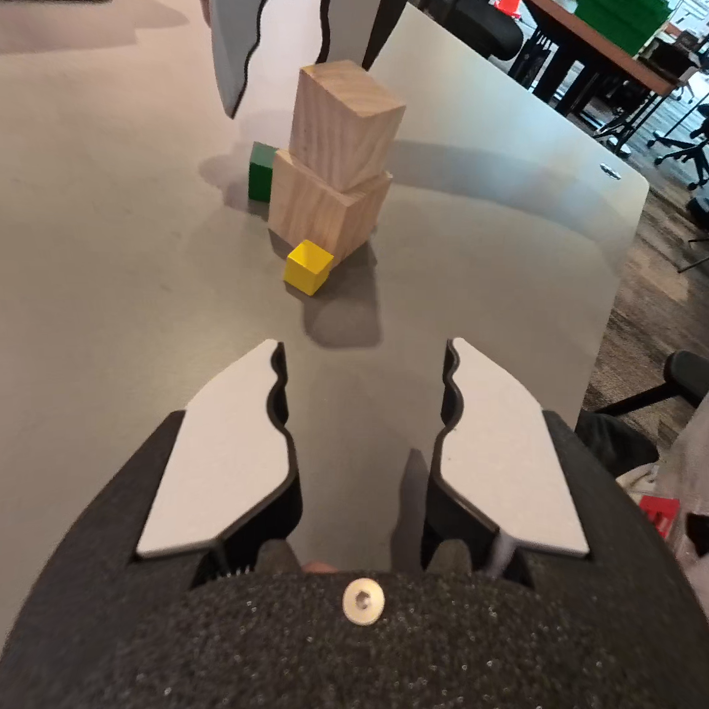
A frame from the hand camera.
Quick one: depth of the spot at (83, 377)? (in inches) About 6.0 in.
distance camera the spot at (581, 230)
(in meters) Roughly 0.366 m from the viewpoint.
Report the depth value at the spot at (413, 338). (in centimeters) About 21.8 cm.
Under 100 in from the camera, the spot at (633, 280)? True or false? true
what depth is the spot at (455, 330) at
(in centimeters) That's 23.2 cm.
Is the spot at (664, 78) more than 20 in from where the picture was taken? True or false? true
